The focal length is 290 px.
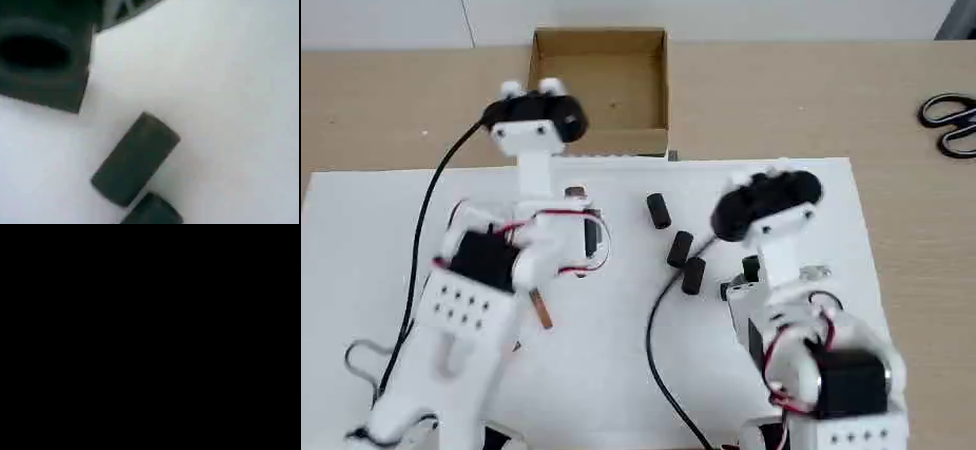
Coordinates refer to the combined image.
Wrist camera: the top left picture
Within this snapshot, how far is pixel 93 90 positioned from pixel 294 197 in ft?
0.680

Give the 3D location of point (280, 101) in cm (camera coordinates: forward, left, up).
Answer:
(27.6, -12.6, 1.0)

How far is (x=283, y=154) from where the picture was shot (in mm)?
267

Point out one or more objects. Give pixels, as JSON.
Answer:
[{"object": "black sleeve", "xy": [135, 159]}]

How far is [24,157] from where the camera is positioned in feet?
0.829

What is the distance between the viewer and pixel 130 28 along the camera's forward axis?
0.924ft

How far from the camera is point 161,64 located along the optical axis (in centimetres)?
27.6

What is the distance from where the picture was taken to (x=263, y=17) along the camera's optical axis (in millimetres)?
293

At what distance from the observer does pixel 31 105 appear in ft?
0.859

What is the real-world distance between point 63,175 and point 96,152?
3.4cm

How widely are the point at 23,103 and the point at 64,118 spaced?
4.0 centimetres

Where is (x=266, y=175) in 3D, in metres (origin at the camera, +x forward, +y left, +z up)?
(0.262, -0.106, -0.058)

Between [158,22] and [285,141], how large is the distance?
0.166m

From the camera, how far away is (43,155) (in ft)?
0.833

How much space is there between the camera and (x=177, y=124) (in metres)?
0.266
